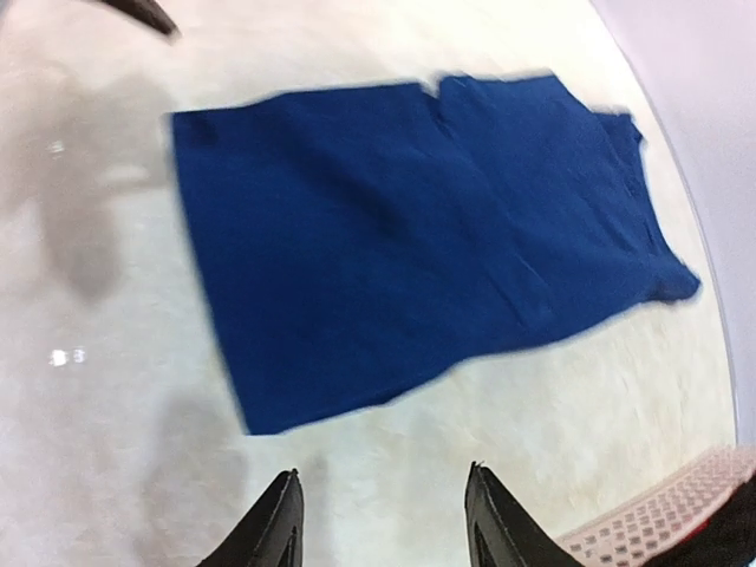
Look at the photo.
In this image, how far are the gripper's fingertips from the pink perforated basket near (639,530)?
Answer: Roughly 251 mm
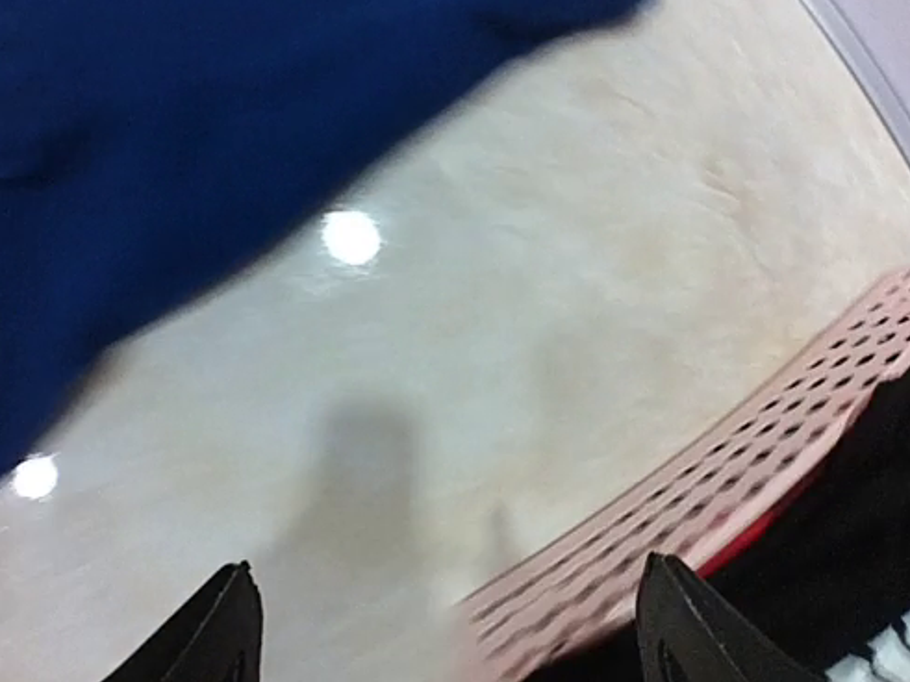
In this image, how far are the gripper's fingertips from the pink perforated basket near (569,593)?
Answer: Roughly 127 mm
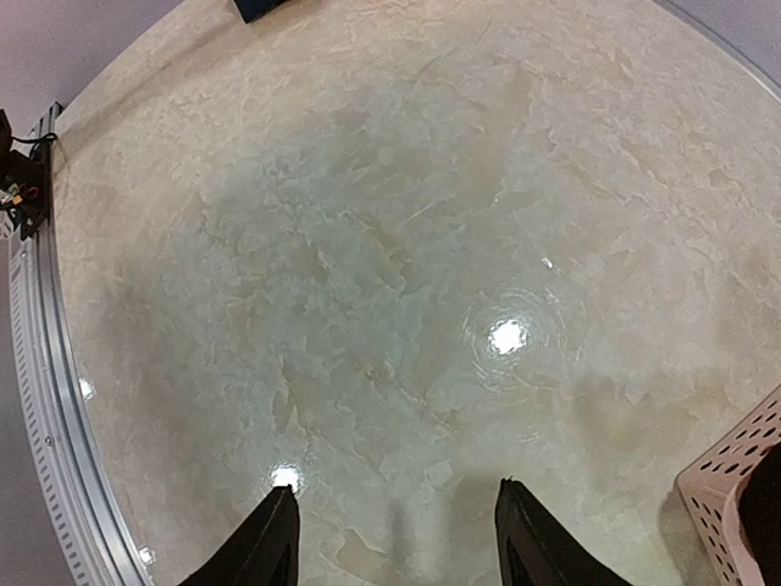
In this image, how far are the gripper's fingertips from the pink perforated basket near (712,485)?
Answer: Roughly 171 mm
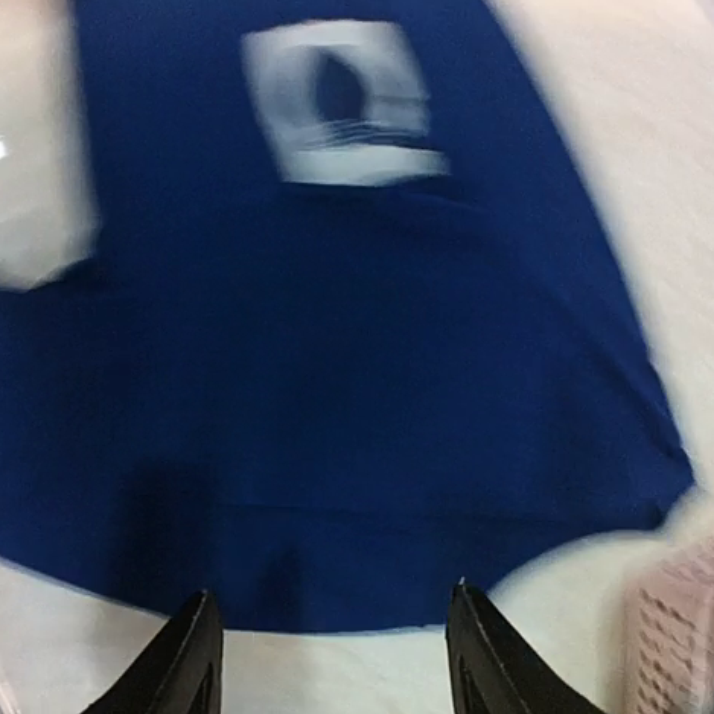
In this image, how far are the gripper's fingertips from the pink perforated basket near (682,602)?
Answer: Roughly 236 mm
